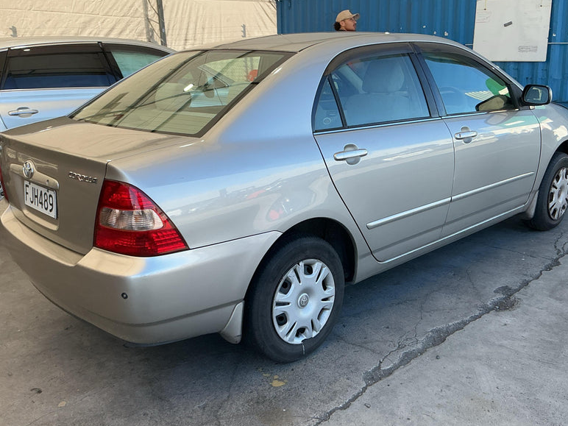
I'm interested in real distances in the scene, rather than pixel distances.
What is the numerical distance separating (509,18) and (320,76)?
9.45 meters

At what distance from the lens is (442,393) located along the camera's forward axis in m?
2.40

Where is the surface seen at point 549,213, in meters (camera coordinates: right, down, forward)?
(2.04, 0.00, 4.27)

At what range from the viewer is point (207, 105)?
101 inches

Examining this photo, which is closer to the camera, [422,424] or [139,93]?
[422,424]

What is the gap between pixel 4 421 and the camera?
2.28m

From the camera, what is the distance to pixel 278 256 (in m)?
2.41

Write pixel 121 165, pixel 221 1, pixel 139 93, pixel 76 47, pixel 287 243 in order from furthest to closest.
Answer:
pixel 221 1
pixel 76 47
pixel 139 93
pixel 287 243
pixel 121 165

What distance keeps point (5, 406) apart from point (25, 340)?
1.96 feet

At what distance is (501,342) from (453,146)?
43.2 inches

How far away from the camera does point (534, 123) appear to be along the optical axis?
152 inches

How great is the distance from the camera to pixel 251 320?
2.40m

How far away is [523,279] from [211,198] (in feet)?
7.61

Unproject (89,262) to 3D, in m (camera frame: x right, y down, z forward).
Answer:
(-0.75, 0.19, 2.12)

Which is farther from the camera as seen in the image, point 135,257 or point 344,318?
point 344,318

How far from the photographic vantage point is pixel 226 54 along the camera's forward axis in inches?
118

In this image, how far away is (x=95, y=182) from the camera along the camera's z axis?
2.09 metres

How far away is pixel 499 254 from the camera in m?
3.95

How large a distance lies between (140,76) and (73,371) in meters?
1.66

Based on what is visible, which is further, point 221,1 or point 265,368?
point 221,1

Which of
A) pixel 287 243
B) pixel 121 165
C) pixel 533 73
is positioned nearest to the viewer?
pixel 121 165

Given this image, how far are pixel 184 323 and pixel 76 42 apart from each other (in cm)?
384

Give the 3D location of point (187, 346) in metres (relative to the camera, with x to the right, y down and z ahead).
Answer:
(-0.49, 0.69, 2.85)
